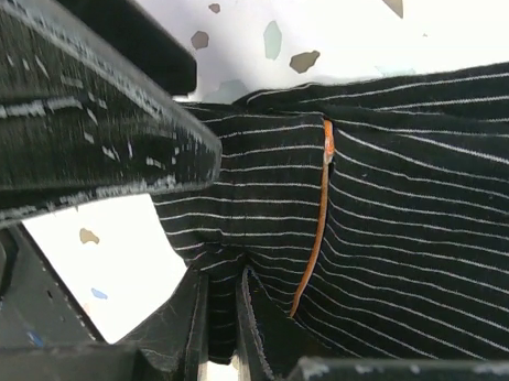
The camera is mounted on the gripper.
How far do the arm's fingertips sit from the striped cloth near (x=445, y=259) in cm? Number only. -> 6.9
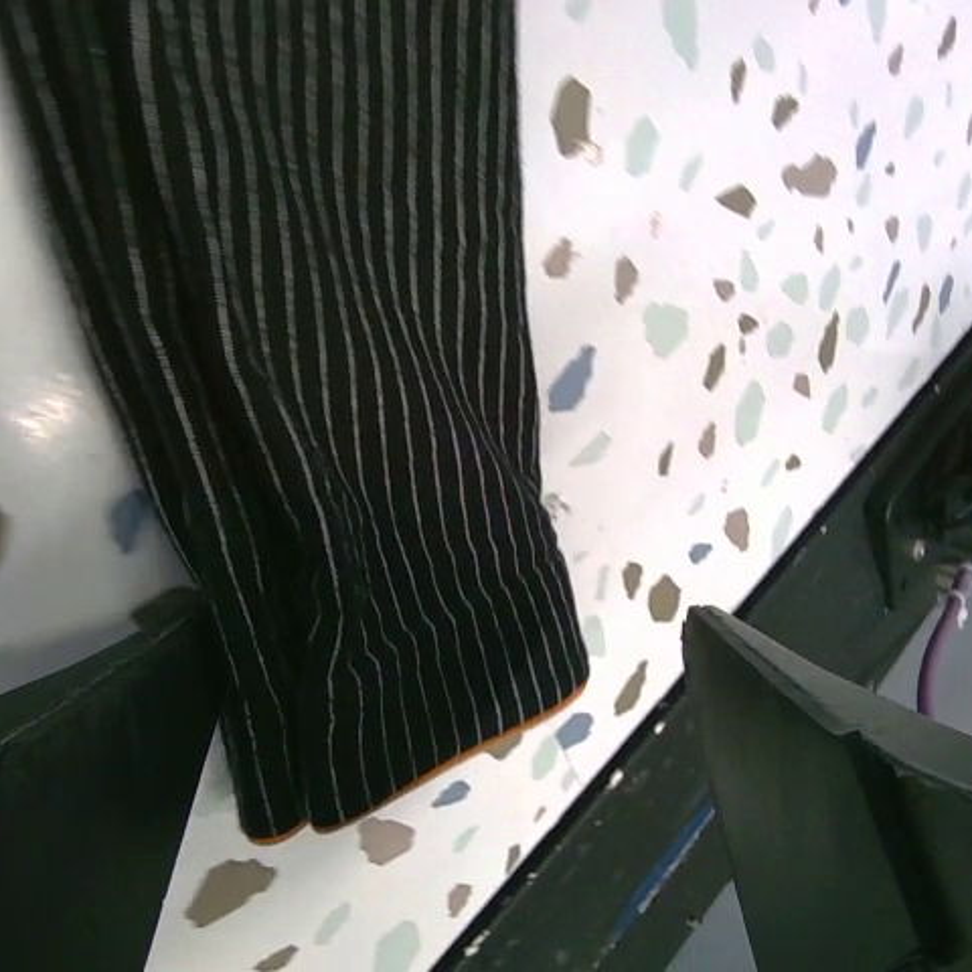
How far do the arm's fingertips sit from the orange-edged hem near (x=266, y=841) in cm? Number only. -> 5.8
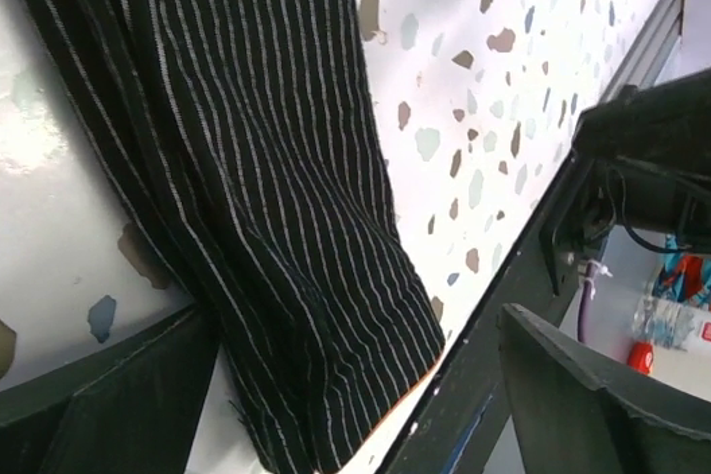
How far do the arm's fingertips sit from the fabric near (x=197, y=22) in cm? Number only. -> 8.5
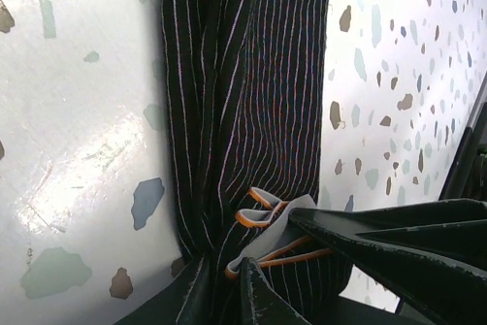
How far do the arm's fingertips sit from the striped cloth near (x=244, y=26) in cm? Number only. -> 8.9
